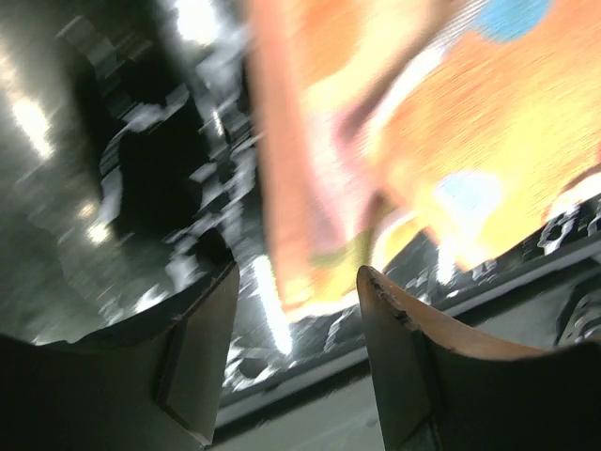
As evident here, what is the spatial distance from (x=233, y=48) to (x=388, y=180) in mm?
69

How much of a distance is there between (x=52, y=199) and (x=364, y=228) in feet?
0.368

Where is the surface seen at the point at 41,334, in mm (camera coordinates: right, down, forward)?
(-97, 39, 135)

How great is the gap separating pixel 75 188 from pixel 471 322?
252mm

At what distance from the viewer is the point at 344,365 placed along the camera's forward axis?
22.6 centimetres

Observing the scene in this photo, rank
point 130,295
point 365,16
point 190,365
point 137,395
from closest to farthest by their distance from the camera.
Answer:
point 137,395
point 190,365
point 365,16
point 130,295

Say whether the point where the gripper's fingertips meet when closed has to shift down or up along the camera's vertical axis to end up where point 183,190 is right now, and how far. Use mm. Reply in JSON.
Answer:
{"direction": "up", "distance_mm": 33}

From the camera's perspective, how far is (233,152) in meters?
0.126

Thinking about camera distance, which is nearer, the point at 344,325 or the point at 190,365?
the point at 190,365

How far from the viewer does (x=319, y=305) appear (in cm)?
17.2

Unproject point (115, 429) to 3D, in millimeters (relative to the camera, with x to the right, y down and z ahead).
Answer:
(-32, 34, 61)

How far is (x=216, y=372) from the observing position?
0.120 m

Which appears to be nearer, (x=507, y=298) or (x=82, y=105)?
(x=82, y=105)

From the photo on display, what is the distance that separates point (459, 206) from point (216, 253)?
0.102 meters

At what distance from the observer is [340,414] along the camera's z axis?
0.816 feet

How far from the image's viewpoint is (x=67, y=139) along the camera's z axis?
4.13 inches

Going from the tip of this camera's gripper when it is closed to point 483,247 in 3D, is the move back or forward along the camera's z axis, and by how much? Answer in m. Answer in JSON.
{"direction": "forward", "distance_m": 0.025}

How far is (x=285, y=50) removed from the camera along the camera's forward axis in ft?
0.372

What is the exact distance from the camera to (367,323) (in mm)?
134

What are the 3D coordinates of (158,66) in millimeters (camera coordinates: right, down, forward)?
(-41, -47, 104)

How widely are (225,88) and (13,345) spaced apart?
94mm

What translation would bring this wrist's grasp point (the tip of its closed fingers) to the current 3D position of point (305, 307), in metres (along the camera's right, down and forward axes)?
(0.004, 0.017, 0.021)

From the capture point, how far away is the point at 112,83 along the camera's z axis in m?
0.102

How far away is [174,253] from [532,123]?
14.9 centimetres

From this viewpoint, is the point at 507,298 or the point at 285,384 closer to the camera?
the point at 285,384

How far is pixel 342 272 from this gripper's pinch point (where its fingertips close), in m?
0.025

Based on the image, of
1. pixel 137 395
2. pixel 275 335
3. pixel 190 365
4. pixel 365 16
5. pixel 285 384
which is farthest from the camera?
pixel 285 384
